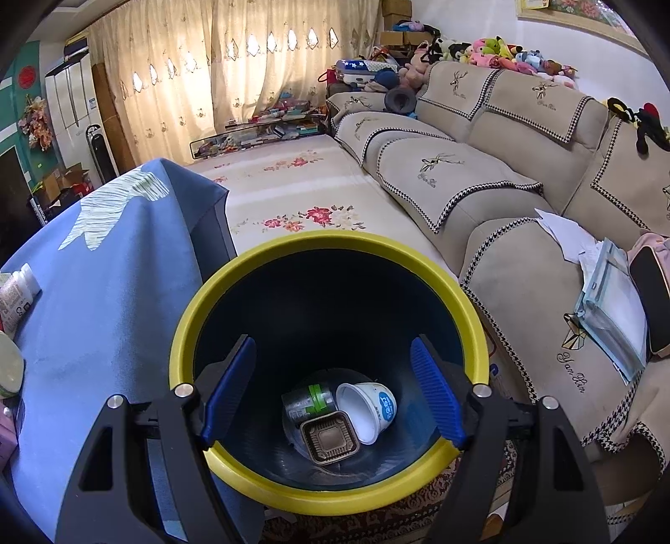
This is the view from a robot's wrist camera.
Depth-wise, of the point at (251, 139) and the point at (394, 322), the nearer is the point at (394, 322).
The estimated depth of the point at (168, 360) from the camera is 0.16 meters.
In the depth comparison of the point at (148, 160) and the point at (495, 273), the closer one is the point at (495, 273).
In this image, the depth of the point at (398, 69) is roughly 1.59 meters.
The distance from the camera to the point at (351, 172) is 1.45 meters.
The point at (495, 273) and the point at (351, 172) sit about 1.11 meters from each other.
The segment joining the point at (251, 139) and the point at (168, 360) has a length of 2.37 meters.
